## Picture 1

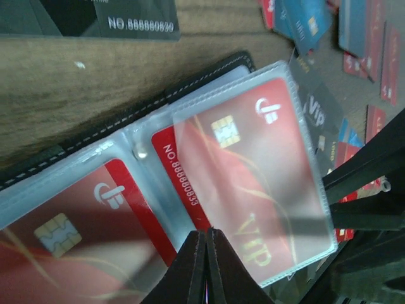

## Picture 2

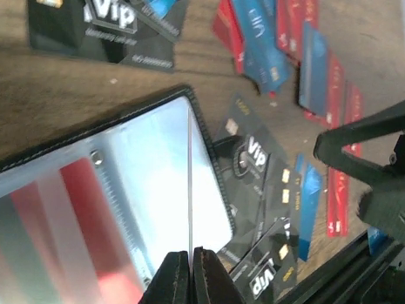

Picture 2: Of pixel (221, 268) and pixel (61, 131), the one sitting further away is pixel (61, 131).
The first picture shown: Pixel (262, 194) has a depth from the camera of 103 mm.
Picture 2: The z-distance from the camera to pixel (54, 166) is 139 mm.
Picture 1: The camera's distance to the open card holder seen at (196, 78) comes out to 109 mm.
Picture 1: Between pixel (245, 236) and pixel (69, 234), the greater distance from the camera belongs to pixel (245, 236).
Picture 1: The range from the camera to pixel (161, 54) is 101 mm.
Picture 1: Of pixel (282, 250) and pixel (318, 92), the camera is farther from pixel (318, 92).
